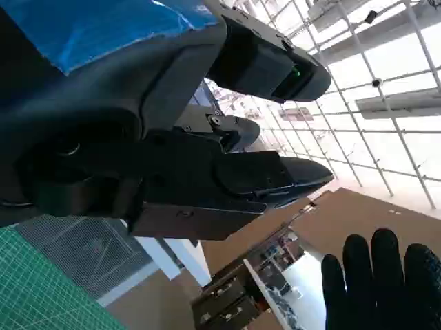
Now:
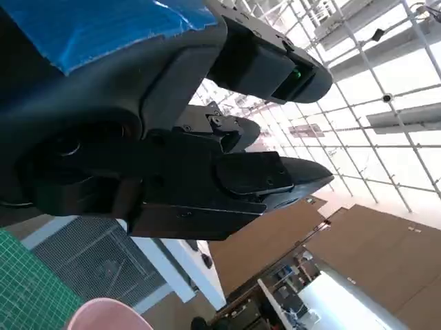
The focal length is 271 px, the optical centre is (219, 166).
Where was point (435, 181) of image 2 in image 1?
[417, 166]
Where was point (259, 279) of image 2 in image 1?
[245, 259]
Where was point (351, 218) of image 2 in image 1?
[336, 201]
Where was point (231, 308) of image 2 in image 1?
[217, 286]
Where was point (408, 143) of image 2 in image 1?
[394, 128]
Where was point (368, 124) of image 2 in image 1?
[356, 108]
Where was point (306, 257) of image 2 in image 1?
[291, 238]
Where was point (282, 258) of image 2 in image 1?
[268, 238]
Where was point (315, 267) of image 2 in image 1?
[299, 247]
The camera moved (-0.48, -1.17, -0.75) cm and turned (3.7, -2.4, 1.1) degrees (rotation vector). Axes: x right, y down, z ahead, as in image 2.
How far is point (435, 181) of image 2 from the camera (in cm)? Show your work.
In image 1: (417, 166)
Lens distortion: small
With the camera's turn undone = (417, 166) rotated by (-3.7, 2.4, -1.1) degrees = (435, 180)
Disparity in y = 180 - 181 = -1 px, too small to triangulate
Estimated depth ≈ 256.1 cm
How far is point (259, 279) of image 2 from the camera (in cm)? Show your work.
In image 1: (245, 259)
Lens distortion: small
With the camera's turn undone = (245, 259) rotated by (-3.7, 2.4, -1.1) degrees = (259, 279)
Disparity in x = 259 - 259 = 0 px, too small to triangulate
Estimated depth ≈ 322.0 cm
